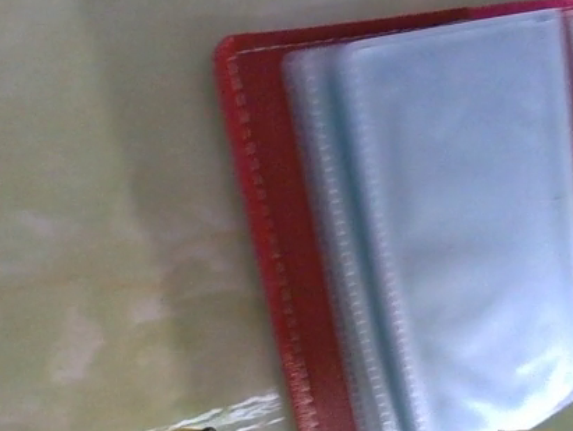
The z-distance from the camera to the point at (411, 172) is 11 cm.
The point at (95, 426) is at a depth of 11 cm.
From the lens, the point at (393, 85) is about 11 cm away.
